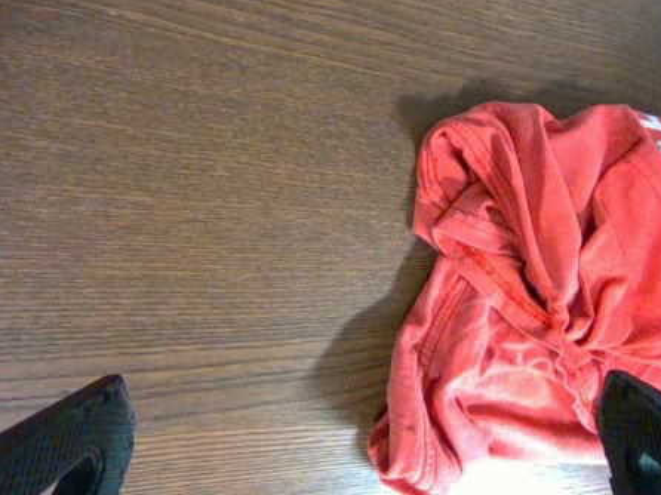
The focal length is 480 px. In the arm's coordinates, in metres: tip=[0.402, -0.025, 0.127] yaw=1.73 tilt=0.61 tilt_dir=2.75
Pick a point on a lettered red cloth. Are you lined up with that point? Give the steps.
Lettered red cloth: at (602, 226)
Spot straight below the gripper: (263, 313)
Error right in the picture ≈ 0.172 m
Error up in the picture ≈ 0.045 m
Picture right, in the arm's axes = (cos(yaw), sin(yaw)) = (cos(1.73), sin(1.73)) = (-0.159, 0.987)
Picture up, in the arm's axes = (-sin(yaw), cos(yaw)) = (-0.987, -0.159)
Move = error right · picture right + error up · picture up = 0.172 · (-0.159, 0.987) + 0.045 · (-0.987, -0.159) = (-0.072, 0.163) m
Goal = tip + move = (0.402, -0.025) + (-0.072, 0.163) = (0.330, 0.138) m
Length of the move = √((-0.072)² + 0.163²) = 0.178 m
Lined up (within 0.02 m)? 0.178 ≥ 0.02, so no
